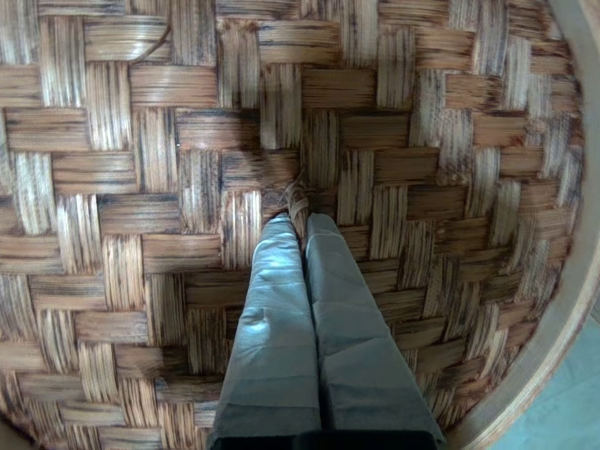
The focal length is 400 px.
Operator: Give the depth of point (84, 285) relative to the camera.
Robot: 16 centimetres
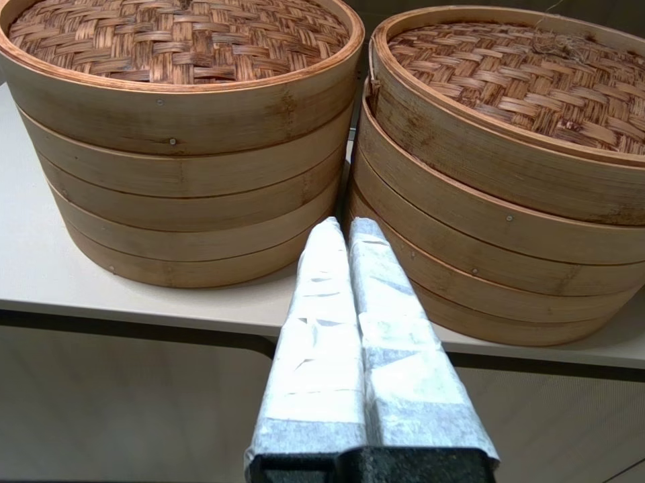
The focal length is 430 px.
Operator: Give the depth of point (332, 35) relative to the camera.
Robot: 32 centimetres
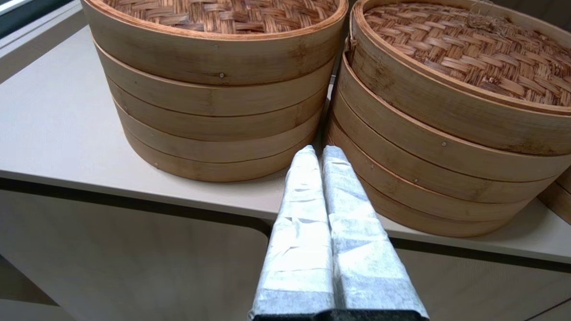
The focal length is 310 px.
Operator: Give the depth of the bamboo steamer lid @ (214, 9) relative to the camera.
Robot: 28 centimetres
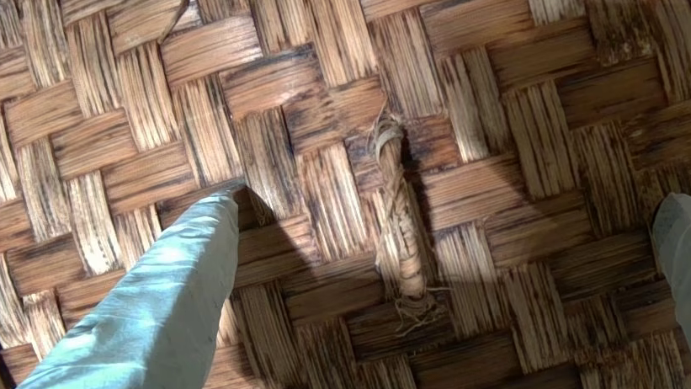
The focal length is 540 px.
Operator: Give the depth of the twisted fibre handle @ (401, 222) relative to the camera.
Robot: 13 centimetres
